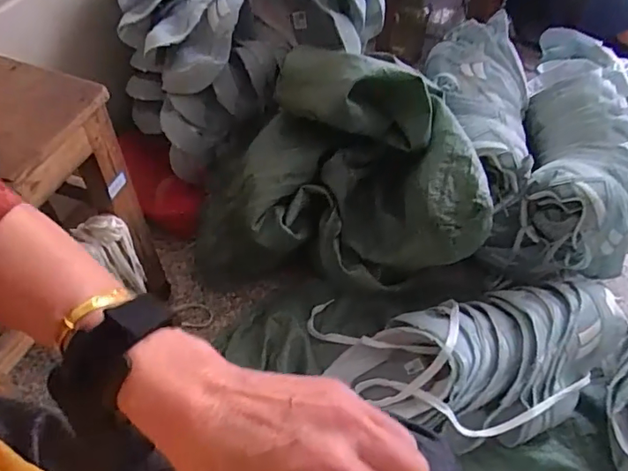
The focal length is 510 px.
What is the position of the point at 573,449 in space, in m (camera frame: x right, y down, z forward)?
(0.389, 0.321, 0.769)

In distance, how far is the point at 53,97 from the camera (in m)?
0.59

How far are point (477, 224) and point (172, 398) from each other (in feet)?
1.72

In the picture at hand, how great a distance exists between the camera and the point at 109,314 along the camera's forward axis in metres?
0.26

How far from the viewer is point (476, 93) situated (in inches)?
35.32

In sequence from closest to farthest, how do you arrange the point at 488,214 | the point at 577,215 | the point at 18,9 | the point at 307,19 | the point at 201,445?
1. the point at 201,445
2. the point at 488,214
3. the point at 577,215
4. the point at 307,19
5. the point at 18,9

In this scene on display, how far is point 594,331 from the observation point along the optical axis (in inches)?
29.93

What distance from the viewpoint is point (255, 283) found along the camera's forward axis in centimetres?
94.6

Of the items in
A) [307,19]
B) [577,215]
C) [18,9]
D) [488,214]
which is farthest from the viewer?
[18,9]

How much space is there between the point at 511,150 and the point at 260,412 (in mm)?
638

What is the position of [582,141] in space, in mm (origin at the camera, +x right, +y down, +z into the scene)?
(432, -151, 826)

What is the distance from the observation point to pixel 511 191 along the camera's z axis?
815mm

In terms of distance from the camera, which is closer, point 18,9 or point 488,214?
point 488,214

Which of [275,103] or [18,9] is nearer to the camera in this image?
[275,103]

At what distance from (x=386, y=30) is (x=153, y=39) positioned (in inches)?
30.75

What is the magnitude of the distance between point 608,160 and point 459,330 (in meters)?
0.36

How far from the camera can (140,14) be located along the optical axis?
2.980 feet

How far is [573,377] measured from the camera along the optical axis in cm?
75.2

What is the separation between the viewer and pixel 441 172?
757 mm

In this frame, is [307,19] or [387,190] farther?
[307,19]

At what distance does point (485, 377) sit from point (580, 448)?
20.4 cm

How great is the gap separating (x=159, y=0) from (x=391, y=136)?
48.2 cm

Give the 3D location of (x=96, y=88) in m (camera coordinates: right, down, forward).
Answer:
(-0.254, -0.172, 0.600)
